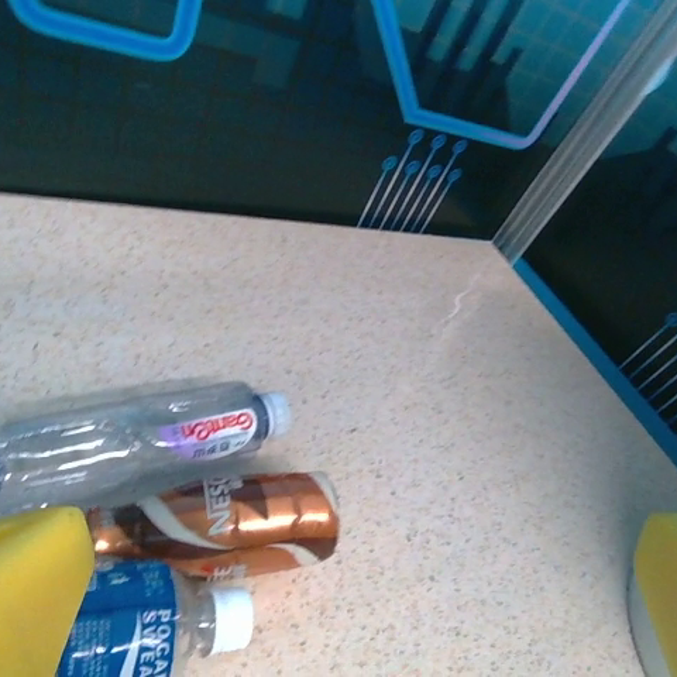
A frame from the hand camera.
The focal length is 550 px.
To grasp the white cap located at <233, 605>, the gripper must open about 1.9 cm.
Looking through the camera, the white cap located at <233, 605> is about 27.5 cm away.
